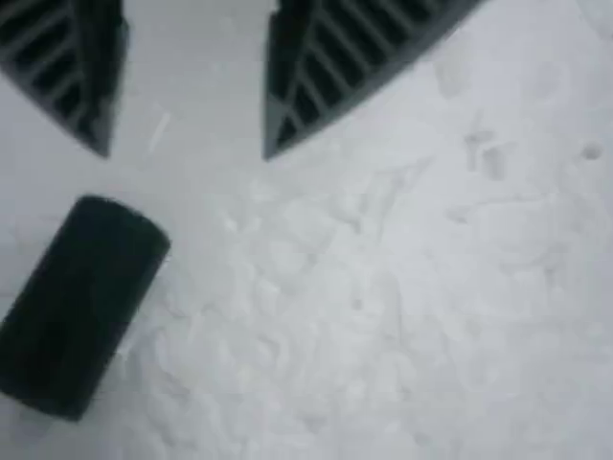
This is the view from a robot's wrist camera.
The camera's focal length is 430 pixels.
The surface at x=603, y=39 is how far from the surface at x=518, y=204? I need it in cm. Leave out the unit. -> 6.1
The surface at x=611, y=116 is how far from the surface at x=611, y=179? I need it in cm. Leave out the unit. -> 2.2
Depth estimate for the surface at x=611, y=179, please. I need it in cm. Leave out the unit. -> 15.6
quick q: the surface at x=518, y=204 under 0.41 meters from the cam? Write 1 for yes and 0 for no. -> 1
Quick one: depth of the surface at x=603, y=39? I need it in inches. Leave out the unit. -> 5.7
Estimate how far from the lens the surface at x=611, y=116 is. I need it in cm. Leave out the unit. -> 15.1
